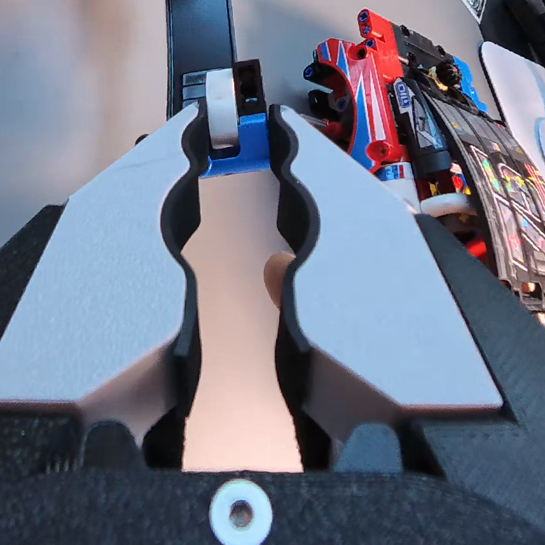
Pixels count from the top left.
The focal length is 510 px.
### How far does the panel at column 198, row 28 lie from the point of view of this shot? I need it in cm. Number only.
15.6

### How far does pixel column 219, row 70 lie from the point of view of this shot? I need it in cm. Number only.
13.8

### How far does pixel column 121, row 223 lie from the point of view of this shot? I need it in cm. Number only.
9.0

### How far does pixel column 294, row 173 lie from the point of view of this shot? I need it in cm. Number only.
10.3

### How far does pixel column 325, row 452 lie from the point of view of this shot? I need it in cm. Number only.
20.2

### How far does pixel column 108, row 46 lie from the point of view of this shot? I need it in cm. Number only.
18.1

